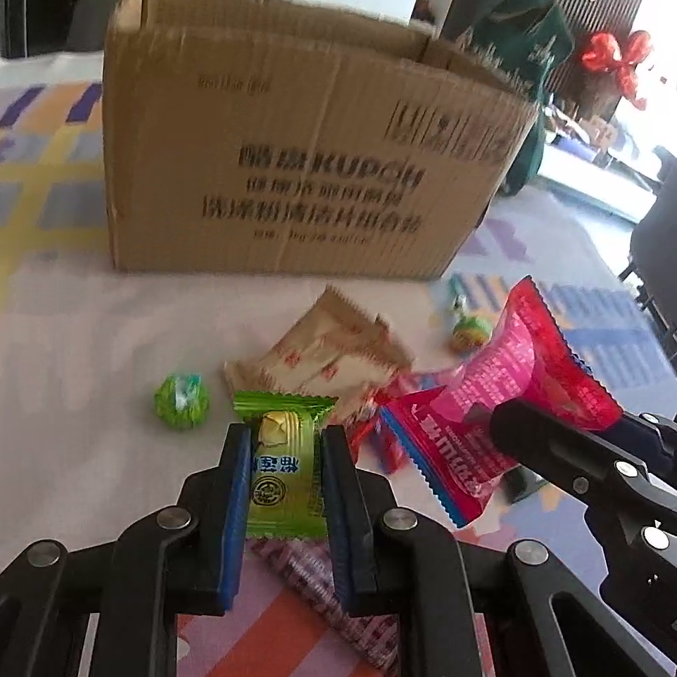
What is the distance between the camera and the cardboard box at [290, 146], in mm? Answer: approx. 194mm
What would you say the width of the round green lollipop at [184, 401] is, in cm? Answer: approx. 2.6cm
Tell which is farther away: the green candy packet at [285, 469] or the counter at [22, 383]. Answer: the counter
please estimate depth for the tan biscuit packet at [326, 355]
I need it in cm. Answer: approx. 18.8cm
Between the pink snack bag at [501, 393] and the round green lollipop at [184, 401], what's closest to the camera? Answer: the pink snack bag
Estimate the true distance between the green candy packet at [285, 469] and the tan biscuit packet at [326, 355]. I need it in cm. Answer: approx. 8.0cm
